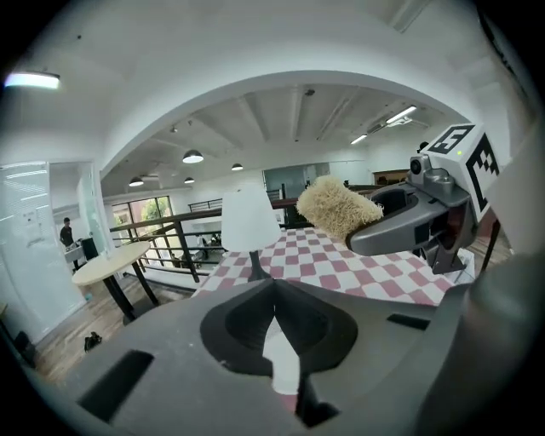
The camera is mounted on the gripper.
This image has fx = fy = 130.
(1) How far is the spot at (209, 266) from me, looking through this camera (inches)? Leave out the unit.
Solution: 131.1
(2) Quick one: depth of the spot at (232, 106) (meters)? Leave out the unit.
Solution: 3.028
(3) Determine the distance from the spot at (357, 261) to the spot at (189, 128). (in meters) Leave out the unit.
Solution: 5.169
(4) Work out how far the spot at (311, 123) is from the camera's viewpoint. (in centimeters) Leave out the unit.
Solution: 451.6
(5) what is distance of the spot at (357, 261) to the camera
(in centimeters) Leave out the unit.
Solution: 50.2
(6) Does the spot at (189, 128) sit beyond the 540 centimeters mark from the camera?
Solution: no
